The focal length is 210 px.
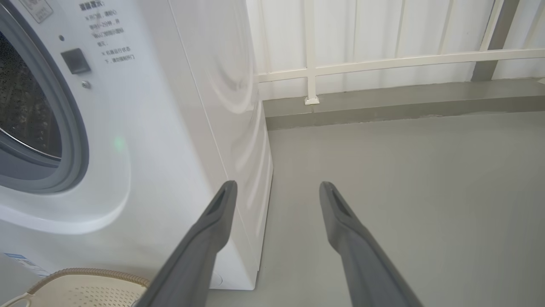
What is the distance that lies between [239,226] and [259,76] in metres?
0.882

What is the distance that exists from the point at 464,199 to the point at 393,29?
82.6cm

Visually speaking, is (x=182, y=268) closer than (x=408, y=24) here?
Yes

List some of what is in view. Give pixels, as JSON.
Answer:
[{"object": "perforated steel drum", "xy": [21, 106]}]

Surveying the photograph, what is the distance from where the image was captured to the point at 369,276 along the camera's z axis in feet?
0.203

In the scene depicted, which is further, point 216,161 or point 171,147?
point 216,161

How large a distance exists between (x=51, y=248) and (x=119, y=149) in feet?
1.131

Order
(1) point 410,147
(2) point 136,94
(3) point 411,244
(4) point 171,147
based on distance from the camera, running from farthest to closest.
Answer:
(1) point 410,147 > (3) point 411,244 > (4) point 171,147 > (2) point 136,94

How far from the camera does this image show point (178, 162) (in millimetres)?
240

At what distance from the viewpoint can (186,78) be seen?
218 millimetres

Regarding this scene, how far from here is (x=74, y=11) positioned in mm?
158

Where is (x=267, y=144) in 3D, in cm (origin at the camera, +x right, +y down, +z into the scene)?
(-1.0, -8.4, 70.0)

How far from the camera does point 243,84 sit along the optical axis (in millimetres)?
444

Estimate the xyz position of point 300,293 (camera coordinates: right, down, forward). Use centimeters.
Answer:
(6.2, 25.5, 42.8)

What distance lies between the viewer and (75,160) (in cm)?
27.6

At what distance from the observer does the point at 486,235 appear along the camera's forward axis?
1.499 ft

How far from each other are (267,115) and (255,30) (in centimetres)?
39.6

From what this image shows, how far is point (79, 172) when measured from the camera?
29.1cm
